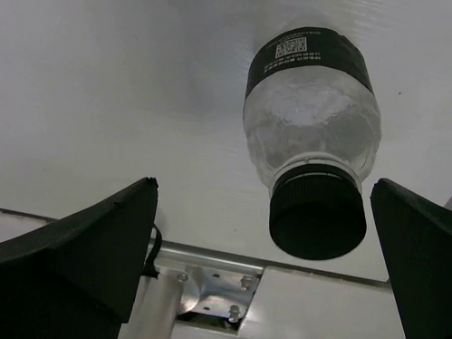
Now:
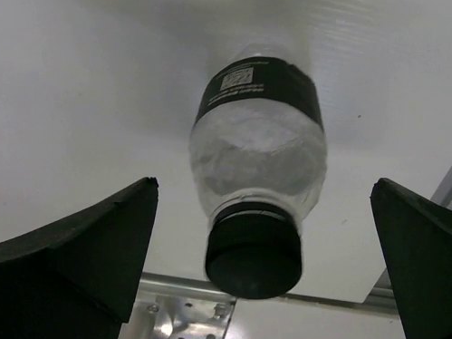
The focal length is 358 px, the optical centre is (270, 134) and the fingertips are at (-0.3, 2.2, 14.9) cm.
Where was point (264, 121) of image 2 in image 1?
[322, 88]
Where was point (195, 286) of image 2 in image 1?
[223, 258]
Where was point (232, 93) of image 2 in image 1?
[289, 61]
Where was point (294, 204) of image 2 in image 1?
[355, 167]
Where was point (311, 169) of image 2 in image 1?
[368, 135]
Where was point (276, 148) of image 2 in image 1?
[335, 114]
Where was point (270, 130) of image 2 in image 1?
[328, 96]
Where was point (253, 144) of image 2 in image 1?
[311, 110]
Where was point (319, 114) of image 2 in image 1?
[370, 85]
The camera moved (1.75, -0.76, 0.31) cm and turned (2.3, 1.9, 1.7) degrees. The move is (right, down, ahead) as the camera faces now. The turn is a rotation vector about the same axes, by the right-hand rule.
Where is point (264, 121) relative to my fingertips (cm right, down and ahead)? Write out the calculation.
Match in image 1: (322, 88)
Lens distortion: small
With the camera's turn undone = (322, 88) rotated by (-2.3, -1.9, -1.7) degrees = (309, 101)
Parallax in x = 309 − 264 = 45 px
Pixels from centre = 309 − 270 = 39 px
Depth = (focal length × move right − pixels from centre × move ahead) ÷ parallax = (358 × 1.75 − 39 × 0.31) ÷ 45 = (626.5 − 12.09) ÷ 45 = 614.41 ÷ 45 = 13.7 cm
Right of the camera = (x − centre x) × depth ÷ focal length = (264 − 270) × 13.7 ÷ 358 = -0.2 cm
Down from the camera = (y − centre y) × depth ÷ focal length = (121 − 134) × 13.7 ÷ 358 = -0.5 cm
Offset = (right, down, depth) − fingertips = (-0.2, -0.5, 13.7) − (-0.3, 2.2, 14.9) = (0.1, -2.7, -1.2) cm
Between the fingers? no
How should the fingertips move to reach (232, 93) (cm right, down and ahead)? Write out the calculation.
Match in image 1: (289, 61)
Lens distortion: small
With the camera's turn undone = (289, 61) rotated by (-2.3, -1.9, -1.7) degrees = (275, 76)
Parallax in x = 275 − 232 = 43 px
Pixels from centre = 275 − 270 = 5 px
Depth = (focal length × move right − pixels from centre × move ahead) ÷ parallax = (358 × 1.75 − 5 × 0.31) ÷ 43 = (626.5 − 1.55) ÷ 43 = 624.95 ÷ 43 = 14.5 cm
Right of the camera = (x − centre x) × depth ÷ focal length = (232 − 270) × 14.5 ÷ 358 = -1.5 cm
Down from the camera = (y − centre y) × depth ÷ focal length = (93 − 134) × 14.5 ÷ 358 = -1.7 cm
Offset = (right, down, depth) − fingertips = (-1.5, -1.7, 14.5) − (-0.3, 2.2, 14.9) = (-1.2, -3.9, -0.4) cm
Between the fingers? no
